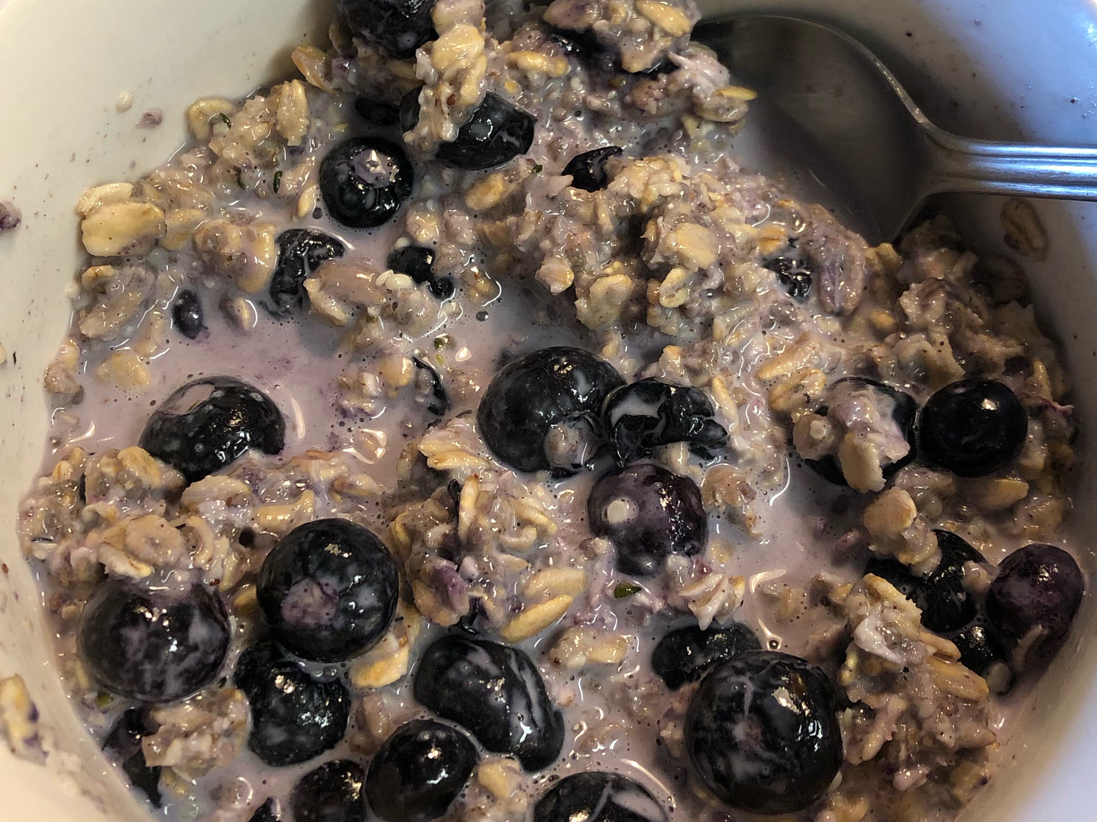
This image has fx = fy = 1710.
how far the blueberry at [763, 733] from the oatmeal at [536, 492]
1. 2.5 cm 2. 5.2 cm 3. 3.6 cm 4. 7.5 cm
3. 3.6 cm
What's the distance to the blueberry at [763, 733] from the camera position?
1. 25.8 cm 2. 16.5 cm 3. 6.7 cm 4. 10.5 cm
2. 16.5 cm
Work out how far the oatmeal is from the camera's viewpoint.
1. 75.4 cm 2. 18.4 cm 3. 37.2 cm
2. 18.4 cm
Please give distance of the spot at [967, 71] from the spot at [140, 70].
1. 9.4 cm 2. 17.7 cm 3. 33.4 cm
1. 9.4 cm
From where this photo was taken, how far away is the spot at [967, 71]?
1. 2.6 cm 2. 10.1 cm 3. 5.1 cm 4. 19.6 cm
4. 19.6 cm
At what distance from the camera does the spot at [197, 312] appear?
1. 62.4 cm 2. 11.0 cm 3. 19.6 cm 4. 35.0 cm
3. 19.6 cm
